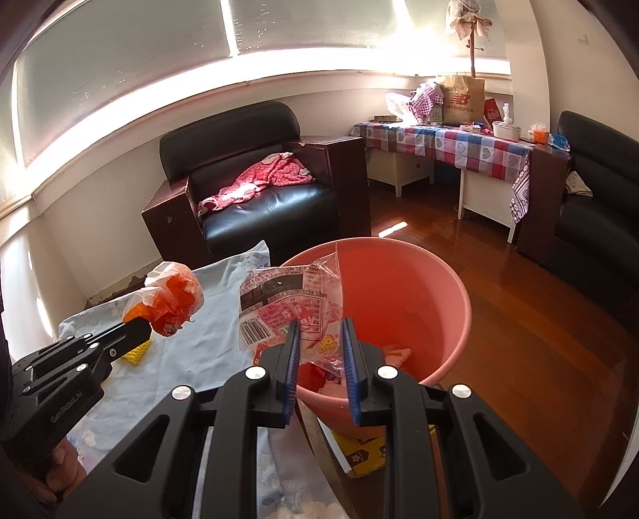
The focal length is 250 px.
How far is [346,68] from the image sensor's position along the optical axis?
1.35m

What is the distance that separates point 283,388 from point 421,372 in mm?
312

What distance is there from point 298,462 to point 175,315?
149mm

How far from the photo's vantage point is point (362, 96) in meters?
1.56

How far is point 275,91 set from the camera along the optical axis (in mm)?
1247

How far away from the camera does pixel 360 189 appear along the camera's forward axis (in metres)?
1.03

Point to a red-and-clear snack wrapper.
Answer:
(288, 307)

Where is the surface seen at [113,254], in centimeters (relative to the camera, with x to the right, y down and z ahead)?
(-138.7, -6.0, 121.3)

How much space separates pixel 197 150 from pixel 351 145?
81.3cm

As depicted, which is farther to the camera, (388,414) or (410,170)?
(410,170)

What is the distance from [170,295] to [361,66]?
198.6 centimetres

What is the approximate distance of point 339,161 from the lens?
36.54 inches

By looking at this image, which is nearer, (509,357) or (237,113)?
(509,357)

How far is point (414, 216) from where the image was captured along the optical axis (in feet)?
4.68

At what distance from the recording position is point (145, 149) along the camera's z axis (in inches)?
41.27

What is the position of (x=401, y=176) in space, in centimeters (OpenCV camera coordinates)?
(58.8, -63.0, 163.3)

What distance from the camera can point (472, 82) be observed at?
1009mm

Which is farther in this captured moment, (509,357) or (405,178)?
(405,178)
